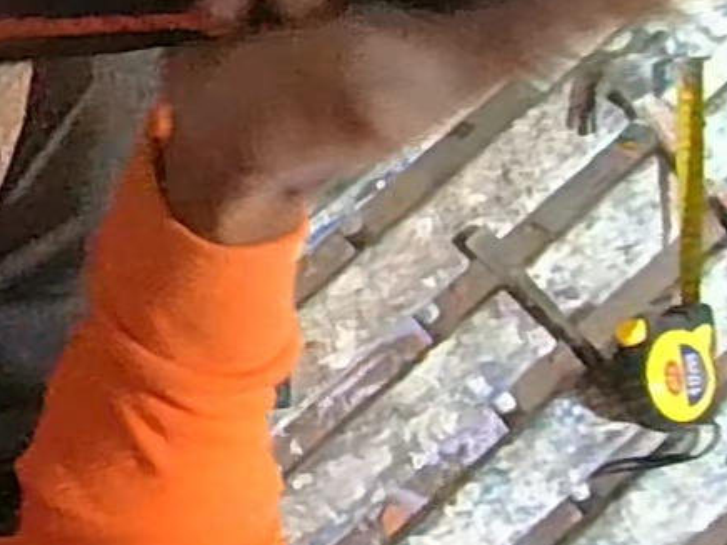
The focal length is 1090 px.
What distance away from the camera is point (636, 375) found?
2.879ft

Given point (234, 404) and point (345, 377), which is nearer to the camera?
point (234, 404)

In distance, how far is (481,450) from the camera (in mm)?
908

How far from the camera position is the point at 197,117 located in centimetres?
29.4

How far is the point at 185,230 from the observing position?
31.3cm

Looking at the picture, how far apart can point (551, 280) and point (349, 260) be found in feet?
0.546

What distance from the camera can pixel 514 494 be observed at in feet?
2.962

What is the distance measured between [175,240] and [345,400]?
0.580 meters

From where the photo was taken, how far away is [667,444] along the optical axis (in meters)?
0.912

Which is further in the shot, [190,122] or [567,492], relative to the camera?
[567,492]

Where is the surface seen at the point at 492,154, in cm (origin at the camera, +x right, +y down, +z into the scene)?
(10.8, -9.9, 92.5)

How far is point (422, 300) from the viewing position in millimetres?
909

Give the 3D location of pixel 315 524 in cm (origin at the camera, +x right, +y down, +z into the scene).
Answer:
(-3.8, 19.8, 86.4)

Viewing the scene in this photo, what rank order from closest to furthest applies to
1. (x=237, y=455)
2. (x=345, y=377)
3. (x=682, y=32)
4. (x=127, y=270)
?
1. (x=127, y=270)
2. (x=237, y=455)
3. (x=345, y=377)
4. (x=682, y=32)

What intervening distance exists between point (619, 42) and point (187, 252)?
2.266ft

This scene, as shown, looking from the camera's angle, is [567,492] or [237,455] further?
[567,492]

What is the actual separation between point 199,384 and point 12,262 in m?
0.265

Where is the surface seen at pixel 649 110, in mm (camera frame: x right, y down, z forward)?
(237, -135, 925)

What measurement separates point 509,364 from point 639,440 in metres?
0.122

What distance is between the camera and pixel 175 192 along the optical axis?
12.29 inches

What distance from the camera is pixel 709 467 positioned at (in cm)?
92.1

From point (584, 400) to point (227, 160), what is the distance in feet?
2.180

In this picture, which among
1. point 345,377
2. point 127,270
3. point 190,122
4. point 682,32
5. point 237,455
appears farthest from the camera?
point 682,32
